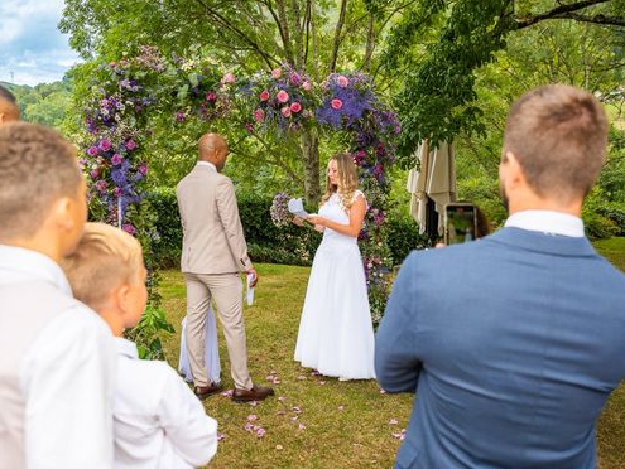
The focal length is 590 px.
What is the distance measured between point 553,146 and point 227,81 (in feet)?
14.9

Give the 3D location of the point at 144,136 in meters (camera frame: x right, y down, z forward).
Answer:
(-1.51, -0.88, 5.29)

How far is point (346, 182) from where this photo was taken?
616cm

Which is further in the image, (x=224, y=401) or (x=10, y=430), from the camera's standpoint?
(x=224, y=401)

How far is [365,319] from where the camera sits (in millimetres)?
6279

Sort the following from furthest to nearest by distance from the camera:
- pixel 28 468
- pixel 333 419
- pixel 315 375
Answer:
1. pixel 315 375
2. pixel 333 419
3. pixel 28 468

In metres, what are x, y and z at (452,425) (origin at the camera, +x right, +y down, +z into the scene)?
(0.38, 0.53, 1.62)

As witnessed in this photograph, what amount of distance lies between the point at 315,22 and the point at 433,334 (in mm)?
15788

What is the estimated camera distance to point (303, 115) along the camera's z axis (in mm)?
6098

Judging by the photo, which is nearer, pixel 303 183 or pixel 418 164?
pixel 418 164

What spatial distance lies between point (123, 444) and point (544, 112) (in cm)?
149

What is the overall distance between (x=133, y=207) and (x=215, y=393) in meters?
2.04

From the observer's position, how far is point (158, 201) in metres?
15.4

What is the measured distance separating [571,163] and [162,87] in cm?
445

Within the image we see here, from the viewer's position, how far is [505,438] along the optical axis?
5.09 feet

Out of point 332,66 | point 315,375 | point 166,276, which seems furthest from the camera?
point 332,66

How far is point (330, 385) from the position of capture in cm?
611

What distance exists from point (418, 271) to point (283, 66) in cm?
495

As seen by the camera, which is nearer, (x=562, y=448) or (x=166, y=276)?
(x=562, y=448)

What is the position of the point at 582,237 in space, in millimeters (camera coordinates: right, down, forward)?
(724, 9, 1604)

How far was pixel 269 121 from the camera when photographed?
240 inches

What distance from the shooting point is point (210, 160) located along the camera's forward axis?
5389mm

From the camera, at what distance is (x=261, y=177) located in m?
19.4
